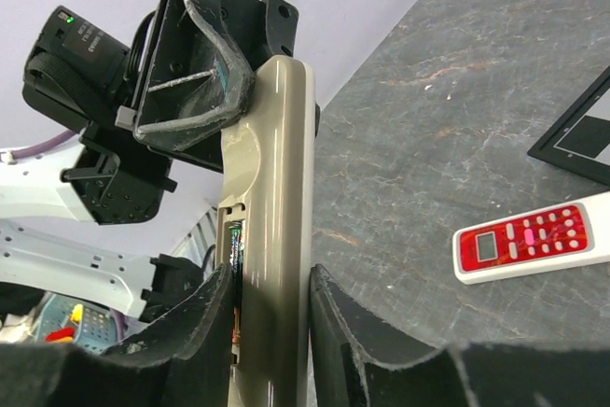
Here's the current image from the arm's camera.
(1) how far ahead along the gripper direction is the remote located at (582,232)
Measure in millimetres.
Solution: Around 107 millimetres.
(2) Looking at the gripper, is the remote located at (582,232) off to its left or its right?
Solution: Right.
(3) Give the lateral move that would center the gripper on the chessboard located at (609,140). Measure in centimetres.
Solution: 26.9 centimetres right.
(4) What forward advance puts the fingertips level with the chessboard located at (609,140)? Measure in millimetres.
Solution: Around 175 millimetres.
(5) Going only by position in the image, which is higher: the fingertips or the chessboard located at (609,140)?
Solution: The chessboard located at (609,140).
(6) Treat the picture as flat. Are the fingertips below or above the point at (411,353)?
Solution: Above.
